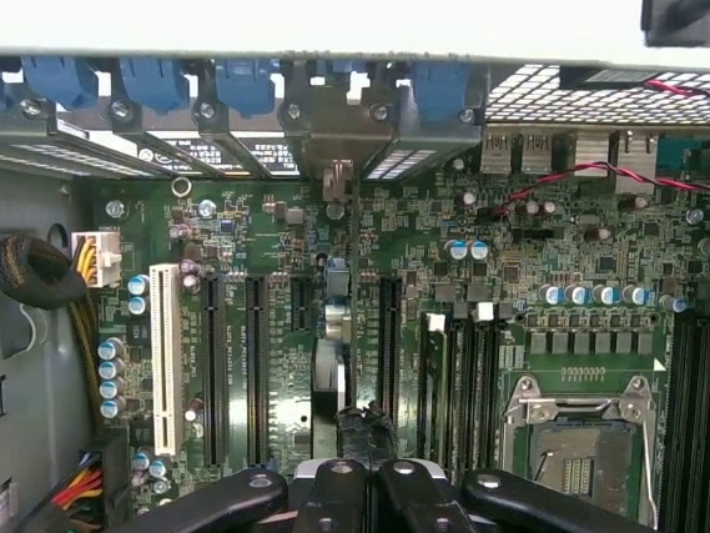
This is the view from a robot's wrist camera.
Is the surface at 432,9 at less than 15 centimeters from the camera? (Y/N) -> Y
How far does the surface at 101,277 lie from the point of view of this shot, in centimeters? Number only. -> 20.1
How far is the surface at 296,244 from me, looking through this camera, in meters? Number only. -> 0.226
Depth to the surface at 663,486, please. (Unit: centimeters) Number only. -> 24.7
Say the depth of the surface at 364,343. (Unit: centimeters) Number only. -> 23.1
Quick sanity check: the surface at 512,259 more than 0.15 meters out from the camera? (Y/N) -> Y
